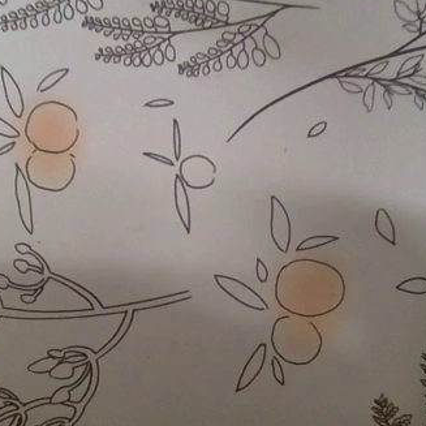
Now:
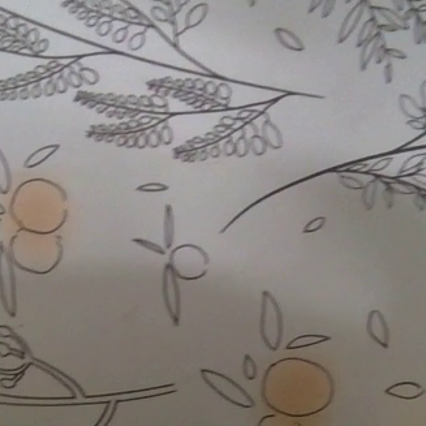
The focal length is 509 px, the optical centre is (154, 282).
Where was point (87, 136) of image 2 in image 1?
[96, 58]
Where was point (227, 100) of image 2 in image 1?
[226, 17]
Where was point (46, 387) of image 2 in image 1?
[65, 300]
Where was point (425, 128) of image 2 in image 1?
[420, 30]
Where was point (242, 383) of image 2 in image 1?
[255, 287]
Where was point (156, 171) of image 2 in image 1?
[162, 87]
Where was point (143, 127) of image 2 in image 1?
[148, 46]
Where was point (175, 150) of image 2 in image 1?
[179, 67]
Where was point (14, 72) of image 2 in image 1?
[24, 3]
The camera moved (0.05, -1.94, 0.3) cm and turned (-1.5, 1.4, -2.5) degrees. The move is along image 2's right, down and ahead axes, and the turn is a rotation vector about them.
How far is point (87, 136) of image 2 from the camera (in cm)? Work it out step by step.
Match in image 1: (96, 58)
Lens distortion: small
Corrected for the turn = (96, 58) rotated by (1.5, -1.4, 2.5) degrees = (93, 39)
Shift in y = 39 − 136 = -97 px
Pixels from centre = 39 − 282 = -243 px
Depth = (focal length × move down − pixels from centre × move ahead) / shift = (509 × (-1.94) − (-243) × 0.3) / (-97) = (-987.46 − (-72.9)) / (-97) = -914.56 / (-97) = 9.4 cm
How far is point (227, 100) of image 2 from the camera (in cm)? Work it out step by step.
Match in image 1: (226, 17)
Lens distortion: small
Corrected for the turn = (226, 17) rotated by (1.5, -1.4, 2.5) degrees = (226, 4)
Shift in y = 4 − 100 = -96 px
Pixels from centre = 4 − 282 = -278 px
Depth = (focal length × move down − pixels from centre × move ahead) / shift = (509 × (-1.94) − (-278) × 0.3) / (-96) = (-987.46 − (-83.4)) / (-96) = -904.06 / (-96) = 9.4 cm
